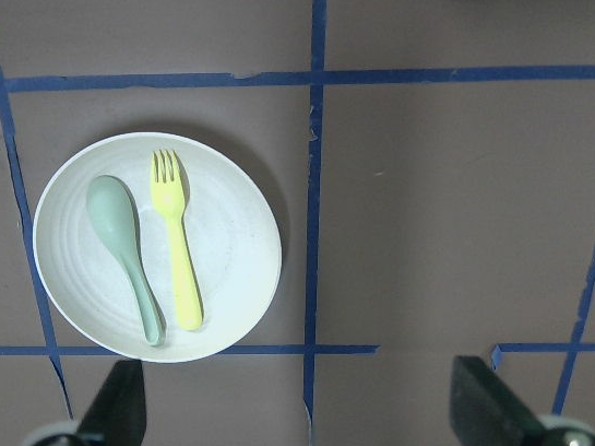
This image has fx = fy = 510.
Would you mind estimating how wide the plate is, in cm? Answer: Maybe 19.5 centimetres.
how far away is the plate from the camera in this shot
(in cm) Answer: About 42.2 centimetres from the camera.
